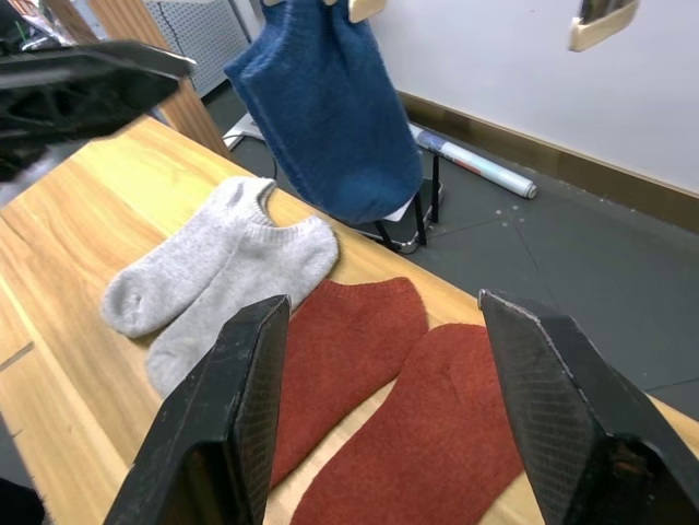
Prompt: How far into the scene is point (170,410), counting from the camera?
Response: 2.5 inches.

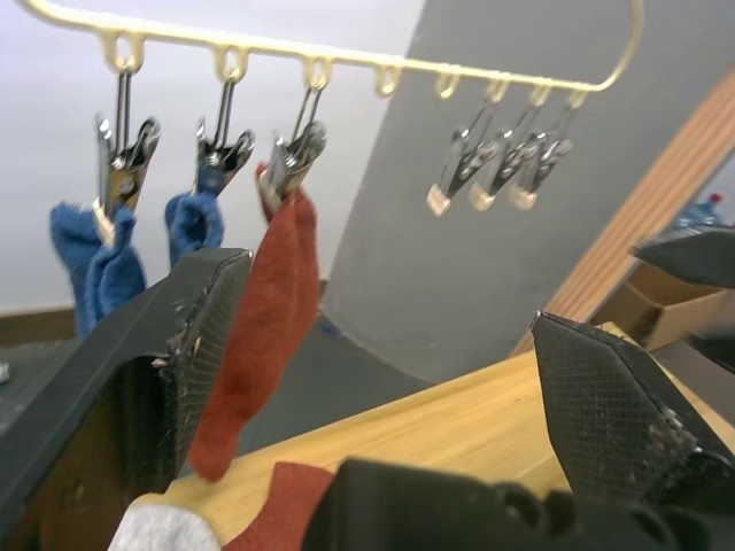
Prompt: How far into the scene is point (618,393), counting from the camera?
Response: 3.0 inches.

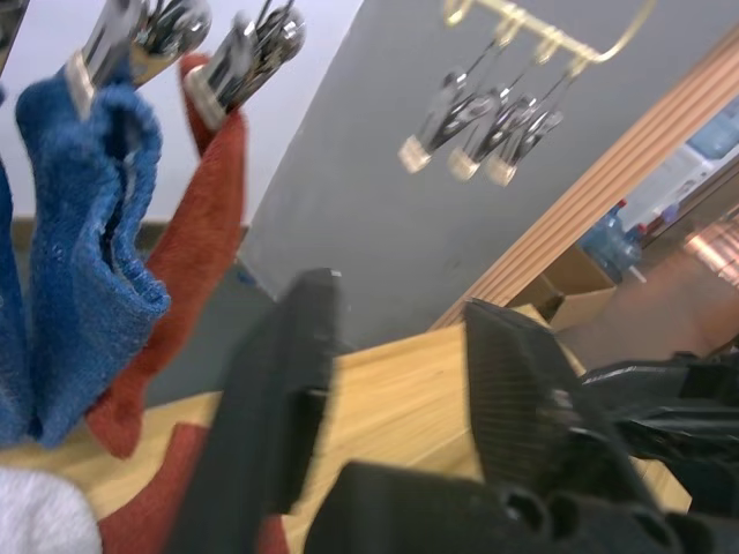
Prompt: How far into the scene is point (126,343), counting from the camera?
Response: 6.4 inches.

